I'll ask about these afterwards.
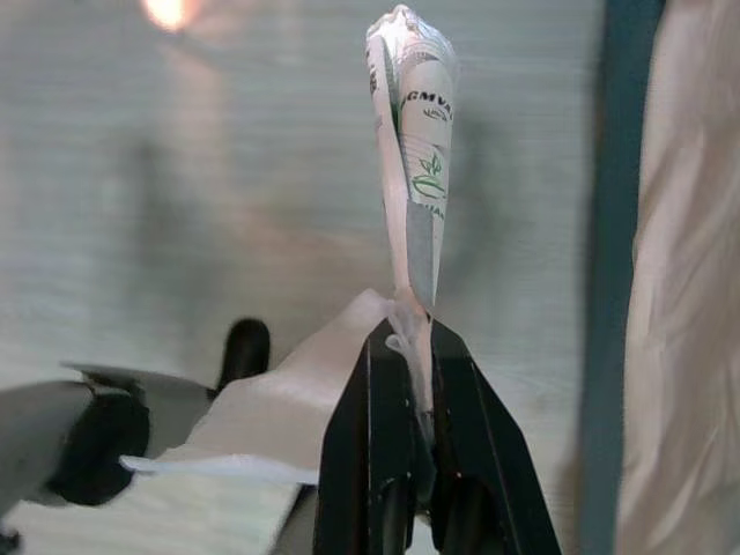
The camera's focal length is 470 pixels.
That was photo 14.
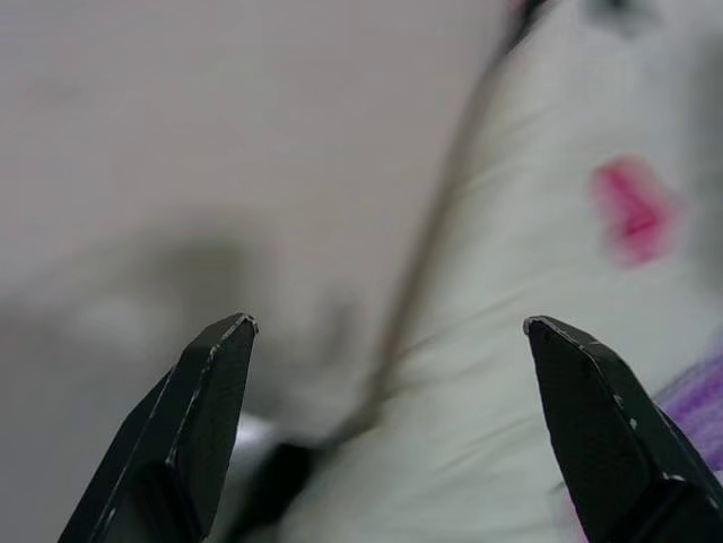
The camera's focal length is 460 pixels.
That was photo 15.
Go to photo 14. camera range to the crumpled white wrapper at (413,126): 139 mm
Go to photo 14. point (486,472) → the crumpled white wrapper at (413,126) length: 102 mm
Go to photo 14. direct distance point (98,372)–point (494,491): 390 mm
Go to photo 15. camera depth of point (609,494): 75 mm
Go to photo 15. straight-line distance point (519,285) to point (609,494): 179 mm
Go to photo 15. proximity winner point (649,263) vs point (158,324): point (158,324)
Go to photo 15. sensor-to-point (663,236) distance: 288 mm
